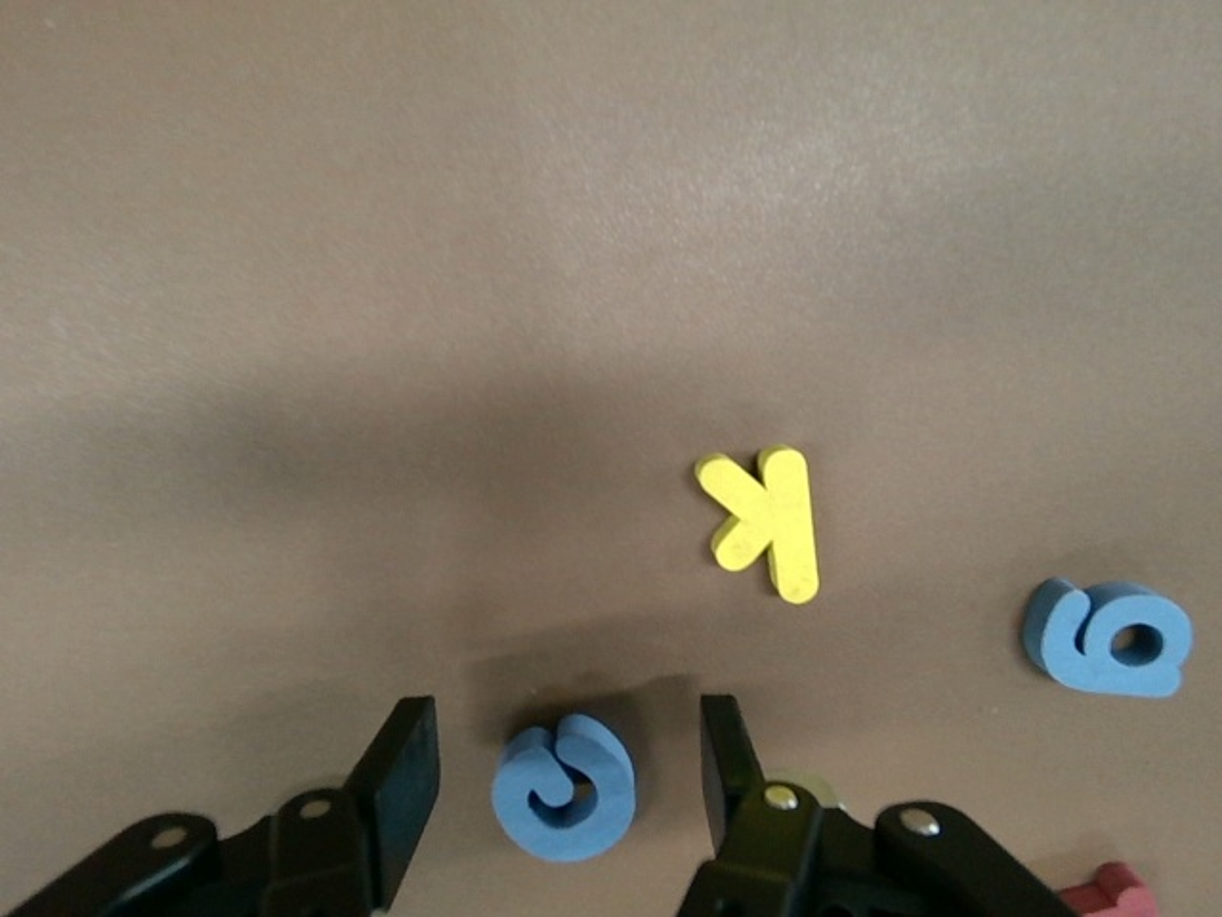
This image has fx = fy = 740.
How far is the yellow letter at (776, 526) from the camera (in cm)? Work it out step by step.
Actual span ≈ 2.1 cm
Endpoints: (714, 535), (812, 521)
Span in pixels = √((812 − 714)² + (535 − 521)²) = 99 px
Depth = focal length × actual span / span in pixels = 740 × 2.1 / 99 = 15.7 cm
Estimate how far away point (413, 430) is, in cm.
15.5
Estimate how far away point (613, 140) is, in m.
0.14
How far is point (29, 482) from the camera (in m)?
0.16
